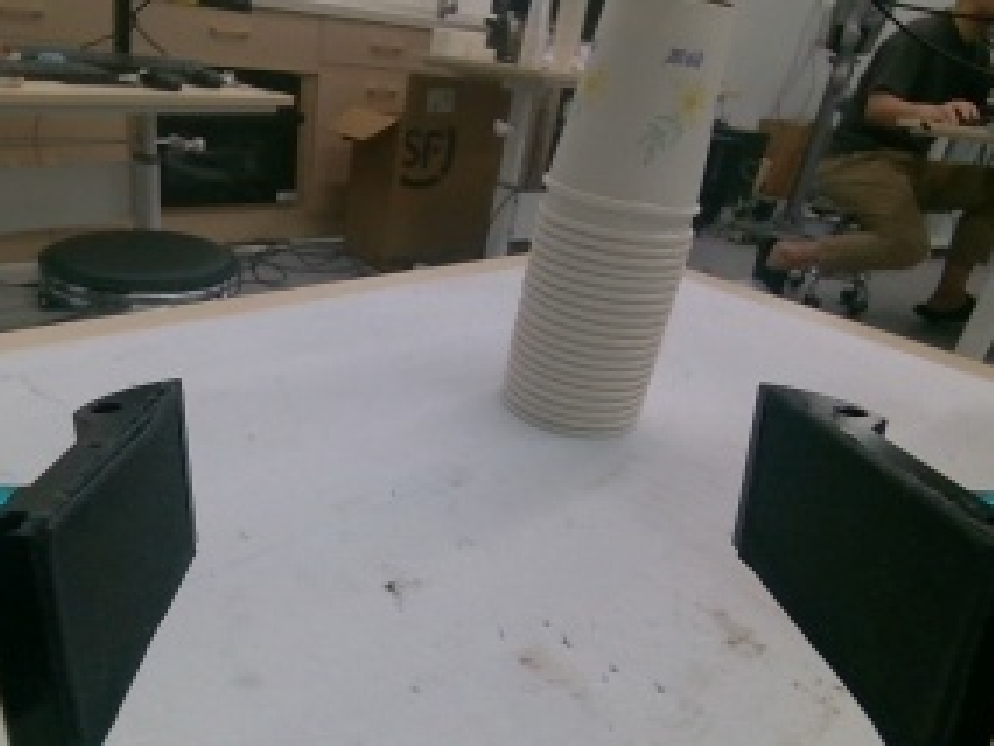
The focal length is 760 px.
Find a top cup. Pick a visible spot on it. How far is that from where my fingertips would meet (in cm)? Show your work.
Where the fingertips would meet: pixel (463, 470), depth ≈ 11.4 cm
Top cup: pixel (649, 89), depth ≈ 30.6 cm
Forward = object depth - fingertip depth = 30.6 - 11.4 = 19.2 cm
Right of the fingertips ≈ 9.2 cm
Down from the fingertips ≈ -14.1 cm
Distance = √(forward² + right² + down²) = √(19.2² + 9.2² + (-14.1)²) = 25.5 cm
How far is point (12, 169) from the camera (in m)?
1.726
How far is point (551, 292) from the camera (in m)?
0.352
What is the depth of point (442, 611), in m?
0.249
